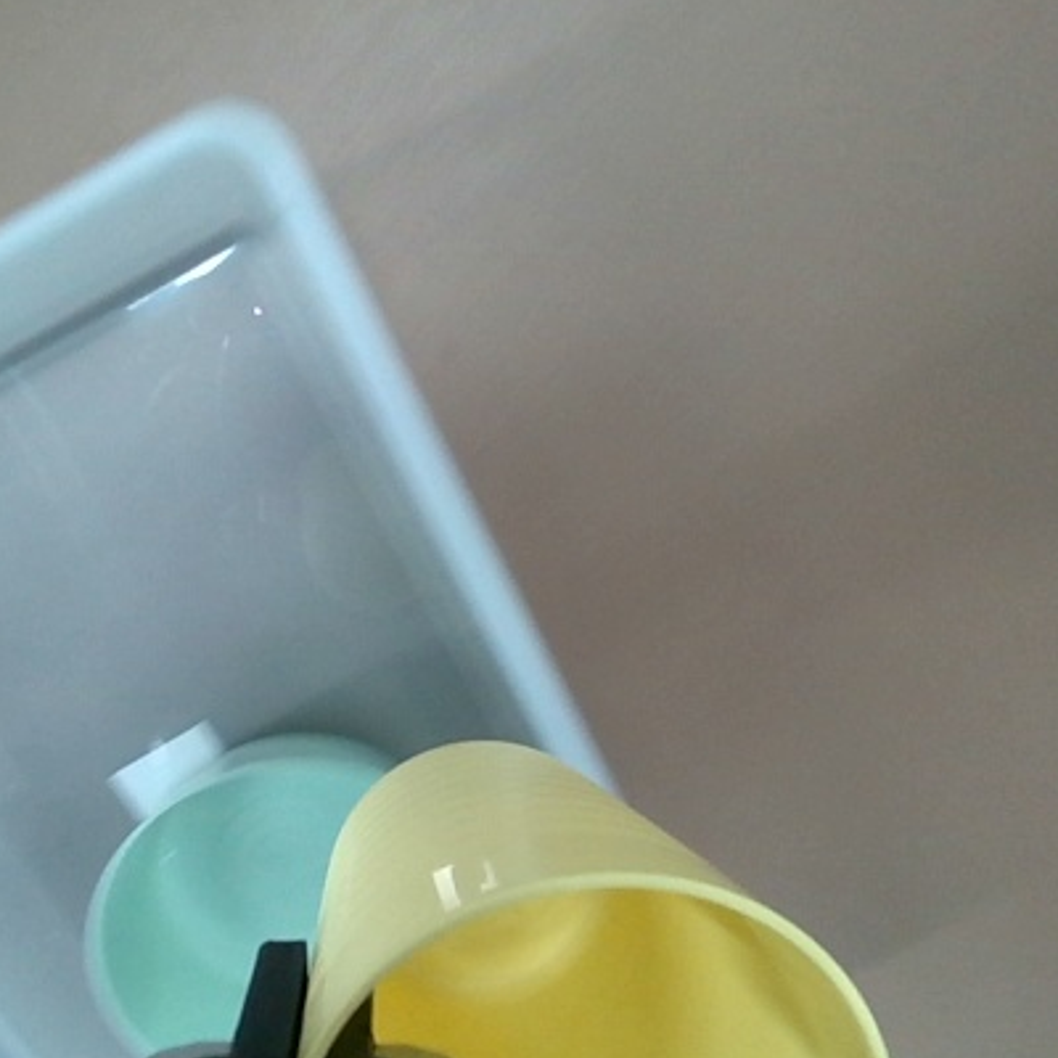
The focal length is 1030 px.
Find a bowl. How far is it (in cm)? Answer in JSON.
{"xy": [207, 895], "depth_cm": 34.4}
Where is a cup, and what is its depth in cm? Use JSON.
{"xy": [609, 1030], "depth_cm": 19.4}
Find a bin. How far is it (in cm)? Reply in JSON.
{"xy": [398, 474], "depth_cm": 31.5}
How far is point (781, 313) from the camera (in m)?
0.310
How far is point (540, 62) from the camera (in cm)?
28.7
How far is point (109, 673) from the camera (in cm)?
32.6
